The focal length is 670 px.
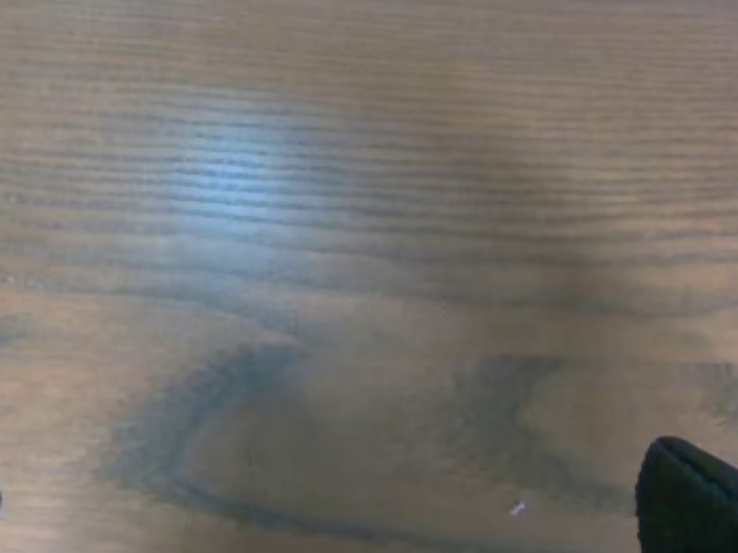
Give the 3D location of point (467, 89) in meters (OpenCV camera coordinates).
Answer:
(0.036, -0.069, 0.246)

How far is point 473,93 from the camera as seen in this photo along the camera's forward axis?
0.807 ft

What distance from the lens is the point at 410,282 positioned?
0.683 ft

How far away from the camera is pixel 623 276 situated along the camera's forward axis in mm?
225

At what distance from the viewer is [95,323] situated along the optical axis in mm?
183

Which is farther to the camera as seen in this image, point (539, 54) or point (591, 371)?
point (539, 54)

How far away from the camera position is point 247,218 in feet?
0.68

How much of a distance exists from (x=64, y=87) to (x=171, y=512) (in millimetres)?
141

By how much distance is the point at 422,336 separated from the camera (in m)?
0.20

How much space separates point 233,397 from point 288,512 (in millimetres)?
33

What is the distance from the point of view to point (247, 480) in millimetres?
175

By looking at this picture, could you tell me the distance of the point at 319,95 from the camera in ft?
0.76

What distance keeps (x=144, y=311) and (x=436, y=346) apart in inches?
3.38

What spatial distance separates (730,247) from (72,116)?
0.23 meters

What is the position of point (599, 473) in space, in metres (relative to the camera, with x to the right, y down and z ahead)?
(0.064, 0.055, 0.195)

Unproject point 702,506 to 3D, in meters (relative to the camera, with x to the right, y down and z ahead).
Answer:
(0.039, 0.027, 0.084)

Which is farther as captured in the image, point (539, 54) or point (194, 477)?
point (539, 54)

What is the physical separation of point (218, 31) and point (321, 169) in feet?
0.23

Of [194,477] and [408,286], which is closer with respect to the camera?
[194,477]

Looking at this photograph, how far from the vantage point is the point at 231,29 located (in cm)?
23.7

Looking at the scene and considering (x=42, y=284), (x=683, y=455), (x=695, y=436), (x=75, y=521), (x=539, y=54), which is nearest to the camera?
(x=683, y=455)

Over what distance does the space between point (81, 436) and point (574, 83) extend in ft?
0.69

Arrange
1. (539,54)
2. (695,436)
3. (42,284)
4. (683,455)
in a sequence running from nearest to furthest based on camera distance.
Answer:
(683,455)
(42,284)
(695,436)
(539,54)
